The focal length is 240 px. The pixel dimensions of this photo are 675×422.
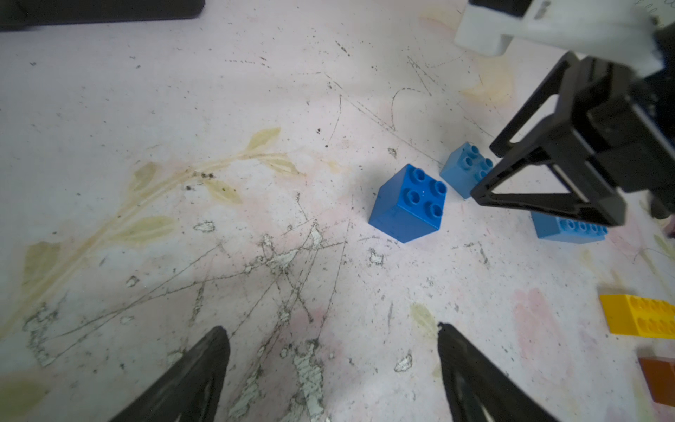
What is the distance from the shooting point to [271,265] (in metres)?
0.144

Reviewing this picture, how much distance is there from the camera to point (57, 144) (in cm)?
13.0

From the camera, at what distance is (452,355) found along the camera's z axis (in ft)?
0.275

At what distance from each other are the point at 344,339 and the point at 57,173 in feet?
0.590

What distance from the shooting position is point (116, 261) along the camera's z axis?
0.397ft

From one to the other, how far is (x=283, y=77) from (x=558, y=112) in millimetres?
183

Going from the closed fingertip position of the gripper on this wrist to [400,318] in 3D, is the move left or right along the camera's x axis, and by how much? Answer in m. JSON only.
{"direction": "right", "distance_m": 0.045}

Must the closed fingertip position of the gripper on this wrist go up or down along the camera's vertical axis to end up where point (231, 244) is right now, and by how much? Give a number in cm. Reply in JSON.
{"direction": "up", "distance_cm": 2.8}

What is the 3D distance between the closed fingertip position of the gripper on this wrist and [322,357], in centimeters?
5.2

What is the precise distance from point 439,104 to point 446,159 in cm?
6.3

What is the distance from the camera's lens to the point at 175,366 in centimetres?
7.3

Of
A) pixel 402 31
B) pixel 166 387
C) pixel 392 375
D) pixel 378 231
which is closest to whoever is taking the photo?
pixel 166 387

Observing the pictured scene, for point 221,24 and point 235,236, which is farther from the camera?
point 221,24

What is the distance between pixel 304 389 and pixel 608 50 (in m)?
0.212

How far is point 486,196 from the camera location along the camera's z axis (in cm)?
18.6

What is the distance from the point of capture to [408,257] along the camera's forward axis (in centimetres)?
17.6

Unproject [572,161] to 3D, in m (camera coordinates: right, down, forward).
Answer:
(0.124, -0.021, 0.122)

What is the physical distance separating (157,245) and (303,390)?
0.109 metres

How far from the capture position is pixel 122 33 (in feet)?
0.533

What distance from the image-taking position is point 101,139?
0.137 meters

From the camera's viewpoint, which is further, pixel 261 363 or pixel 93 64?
pixel 93 64

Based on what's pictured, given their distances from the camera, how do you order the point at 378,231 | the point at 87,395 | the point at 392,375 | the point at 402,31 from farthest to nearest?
1. the point at 402,31
2. the point at 378,231
3. the point at 392,375
4. the point at 87,395

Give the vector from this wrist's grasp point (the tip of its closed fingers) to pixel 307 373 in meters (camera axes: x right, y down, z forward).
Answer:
(-0.014, 0.037, 0.036)

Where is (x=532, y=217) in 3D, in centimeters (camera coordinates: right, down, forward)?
(19.7, 1.1, 23.4)

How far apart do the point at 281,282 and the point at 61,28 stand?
207mm

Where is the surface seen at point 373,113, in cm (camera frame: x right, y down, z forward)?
(3.6, -7.7, 21.2)
